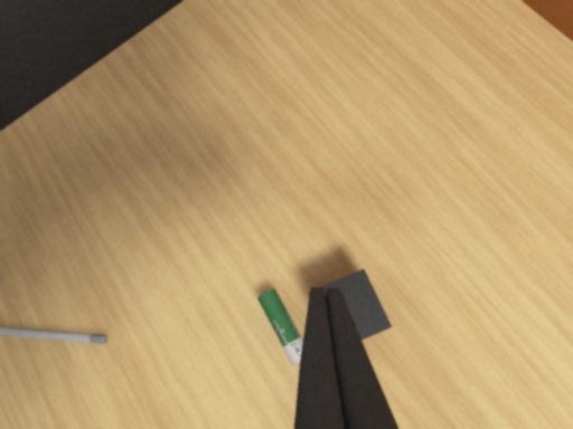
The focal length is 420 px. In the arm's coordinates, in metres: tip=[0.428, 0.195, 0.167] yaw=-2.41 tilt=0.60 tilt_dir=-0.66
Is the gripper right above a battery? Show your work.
Battery: pixel (282, 324)
Spot straight below the gripper: (338, 317)
Gap right in the image ≈ -0.047 m
Gap up in the image ≈ -0.006 m
Image right, in the arm's axes = (cos(yaw), sin(yaw)) = (cos(-2.41), sin(-2.41)) = (-0.744, -0.668)
Image up, in the arm's axes = (-sin(yaw), cos(yaw)) = (0.668, -0.744)
Move = gap right × image right + gap up × image up = -0.047 × (-0.744, -0.668) + (-0.006) × (0.668, -0.744) = (0.031, 0.036) m
New position = tip + move = (0.428, 0.195) + (0.031, 0.036) = (0.459, 0.231) m
Length of the move = √(0.031² + 0.036²) = 0.048 m
Lined up (within 0.02 m)? 0.048 ≥ 0.02, so no
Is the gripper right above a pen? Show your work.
Pen: pixel (54, 335)
Spot straight below the gripper: (338, 317)
Gap right in the image ≈ -0.267 m
Gap up in the image ≈ -0.022 m
Image right, in the arm's axes = (cos(yaw), sin(yaw)) = (cos(-2.41), sin(-2.41)) = (-0.744, -0.668)
Image up, in the arm's axes = (-sin(yaw), cos(yaw)) = (0.668, -0.744)
Move = gap right × image right + gap up × image up = -0.267 × (-0.744, -0.668) + (-0.022) × (0.668, -0.744) = (0.184, 0.195) m
New position = tip + move = (0.428, 0.195) + (0.184, 0.195) = (0.612, 0.390) m
Length of the move = √(0.184² + 0.195²) = 0.268 m
Lined up (within 0.02 m)? 0.268 ≥ 0.02, so no
